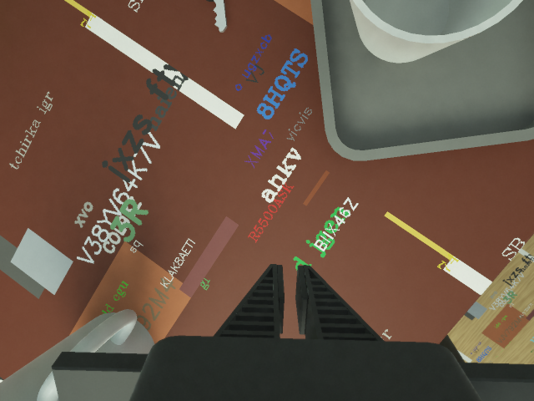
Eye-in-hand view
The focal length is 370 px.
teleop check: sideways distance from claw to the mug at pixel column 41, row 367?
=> Left 13.9 cm.
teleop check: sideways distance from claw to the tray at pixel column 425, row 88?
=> Right 8.8 cm.
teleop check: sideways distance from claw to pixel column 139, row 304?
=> Left 10.7 cm.
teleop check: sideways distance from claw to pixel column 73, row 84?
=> Left 15.2 cm.
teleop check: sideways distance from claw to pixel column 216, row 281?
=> Left 4.6 cm.
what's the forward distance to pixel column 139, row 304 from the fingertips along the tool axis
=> 11.3 cm.
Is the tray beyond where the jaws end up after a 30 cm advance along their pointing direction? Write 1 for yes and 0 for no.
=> 0
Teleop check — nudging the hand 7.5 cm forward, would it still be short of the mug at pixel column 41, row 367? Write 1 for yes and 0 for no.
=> 0
